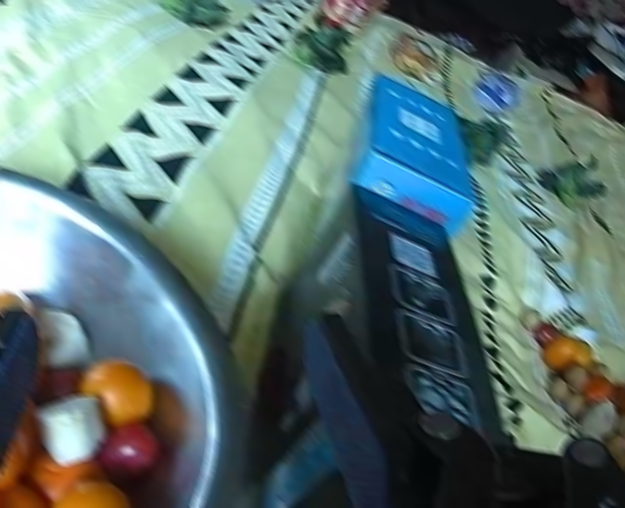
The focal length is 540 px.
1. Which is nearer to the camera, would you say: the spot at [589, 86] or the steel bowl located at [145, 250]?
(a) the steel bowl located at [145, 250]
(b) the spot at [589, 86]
(a) the steel bowl located at [145, 250]
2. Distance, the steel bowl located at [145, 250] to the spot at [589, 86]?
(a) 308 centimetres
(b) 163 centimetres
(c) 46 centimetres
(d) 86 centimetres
(b) 163 centimetres
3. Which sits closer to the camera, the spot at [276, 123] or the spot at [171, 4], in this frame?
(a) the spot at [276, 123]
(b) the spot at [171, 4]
(a) the spot at [276, 123]
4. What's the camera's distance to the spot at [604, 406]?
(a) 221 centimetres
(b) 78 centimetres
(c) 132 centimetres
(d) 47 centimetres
(d) 47 centimetres
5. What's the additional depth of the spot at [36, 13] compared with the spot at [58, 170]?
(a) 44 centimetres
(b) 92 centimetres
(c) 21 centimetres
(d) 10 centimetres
(c) 21 centimetres
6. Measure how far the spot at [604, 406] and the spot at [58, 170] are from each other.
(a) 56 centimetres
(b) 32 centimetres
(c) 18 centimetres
(a) 56 centimetres
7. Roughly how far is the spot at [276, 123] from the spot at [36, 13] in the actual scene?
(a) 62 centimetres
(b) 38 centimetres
(b) 38 centimetres
